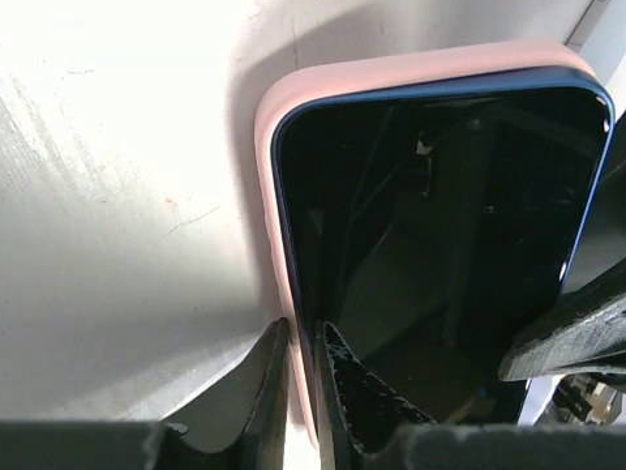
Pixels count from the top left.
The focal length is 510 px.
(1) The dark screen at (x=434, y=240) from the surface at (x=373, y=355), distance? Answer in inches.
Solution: 1.8
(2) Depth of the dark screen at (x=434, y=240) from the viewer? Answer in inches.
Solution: 5.2
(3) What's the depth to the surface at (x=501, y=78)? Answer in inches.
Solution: 4.3
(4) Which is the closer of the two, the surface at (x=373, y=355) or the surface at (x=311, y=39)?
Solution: surface at (x=311, y=39)
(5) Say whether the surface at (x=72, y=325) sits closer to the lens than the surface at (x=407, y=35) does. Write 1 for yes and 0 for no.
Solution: 1
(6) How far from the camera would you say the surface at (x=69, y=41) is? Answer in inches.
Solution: 3.1
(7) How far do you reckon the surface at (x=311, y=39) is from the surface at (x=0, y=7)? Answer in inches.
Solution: 2.5
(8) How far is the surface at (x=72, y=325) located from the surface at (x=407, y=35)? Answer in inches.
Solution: 4.5
